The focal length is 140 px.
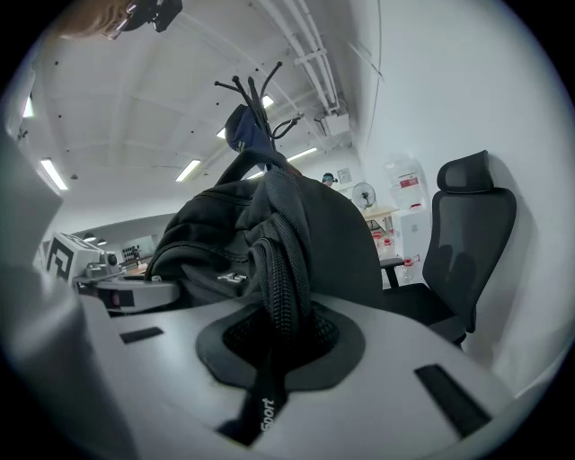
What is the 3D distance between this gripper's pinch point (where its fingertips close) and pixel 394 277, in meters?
0.96

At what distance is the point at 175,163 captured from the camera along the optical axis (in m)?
3.21

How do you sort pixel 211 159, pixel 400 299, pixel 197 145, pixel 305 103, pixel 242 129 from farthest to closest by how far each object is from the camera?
pixel 211 159
pixel 197 145
pixel 305 103
pixel 400 299
pixel 242 129

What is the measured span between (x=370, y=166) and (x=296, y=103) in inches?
85.70

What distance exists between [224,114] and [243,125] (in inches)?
122.13

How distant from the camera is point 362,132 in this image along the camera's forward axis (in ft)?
7.63

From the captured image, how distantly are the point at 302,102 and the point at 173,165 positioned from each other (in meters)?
4.06

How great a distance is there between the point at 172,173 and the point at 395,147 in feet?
18.46

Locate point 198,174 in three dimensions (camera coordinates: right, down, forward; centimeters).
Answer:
(-330.1, -187.5, 428.3)

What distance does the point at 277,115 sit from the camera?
260.0cm

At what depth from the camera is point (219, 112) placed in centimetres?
220.7

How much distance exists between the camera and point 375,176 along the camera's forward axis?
8.203ft

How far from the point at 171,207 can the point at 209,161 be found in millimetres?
2013

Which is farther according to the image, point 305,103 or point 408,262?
point 305,103

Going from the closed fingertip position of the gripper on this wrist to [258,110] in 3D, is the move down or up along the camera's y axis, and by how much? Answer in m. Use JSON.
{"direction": "up", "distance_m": 0.475}

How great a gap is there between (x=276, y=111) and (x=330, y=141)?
2.17 m

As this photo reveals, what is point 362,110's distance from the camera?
1.69 m

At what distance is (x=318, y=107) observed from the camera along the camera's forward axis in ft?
7.77

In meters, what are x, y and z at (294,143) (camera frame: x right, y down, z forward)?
(0.207, -2.731, 4.086)

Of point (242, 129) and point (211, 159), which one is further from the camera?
point (211, 159)

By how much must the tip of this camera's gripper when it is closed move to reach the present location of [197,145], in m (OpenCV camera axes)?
(-2.480, -2.241, 2.886)

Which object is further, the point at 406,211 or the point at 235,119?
the point at 406,211

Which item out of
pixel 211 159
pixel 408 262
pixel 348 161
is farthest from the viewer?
pixel 348 161

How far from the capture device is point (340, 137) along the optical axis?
3.68 m

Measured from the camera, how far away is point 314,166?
15.802ft

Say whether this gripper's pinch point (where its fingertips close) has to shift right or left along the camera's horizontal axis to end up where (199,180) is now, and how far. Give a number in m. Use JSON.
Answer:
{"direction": "left", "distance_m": 3.364}

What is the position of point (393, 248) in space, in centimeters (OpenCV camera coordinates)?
(114.7, 24.6, 124.1)
